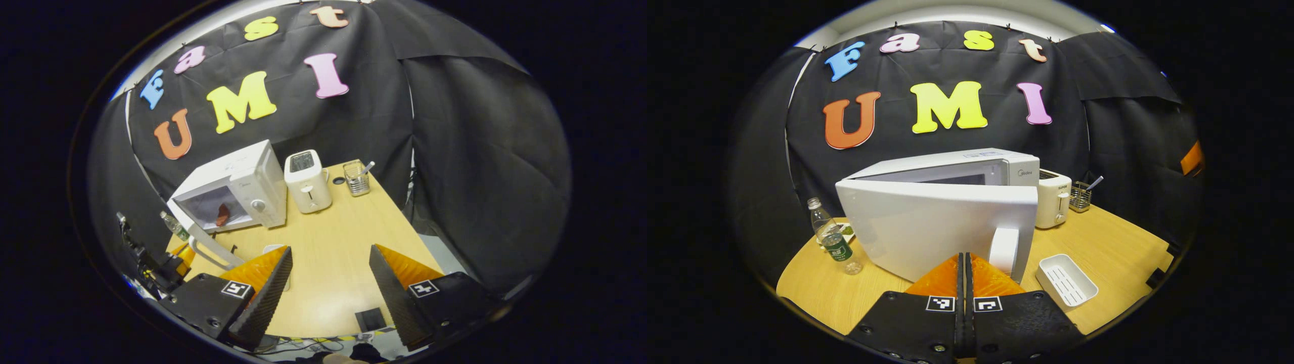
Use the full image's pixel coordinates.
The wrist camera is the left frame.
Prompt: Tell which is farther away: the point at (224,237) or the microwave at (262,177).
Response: point at (224,237)

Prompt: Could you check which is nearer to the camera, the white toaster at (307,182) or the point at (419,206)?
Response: white toaster at (307,182)

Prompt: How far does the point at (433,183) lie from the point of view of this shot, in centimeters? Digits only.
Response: 92.1

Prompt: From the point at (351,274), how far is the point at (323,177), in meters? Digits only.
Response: 0.349

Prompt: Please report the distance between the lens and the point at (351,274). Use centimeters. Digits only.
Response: 35.1

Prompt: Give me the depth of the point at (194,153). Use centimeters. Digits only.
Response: 73.6

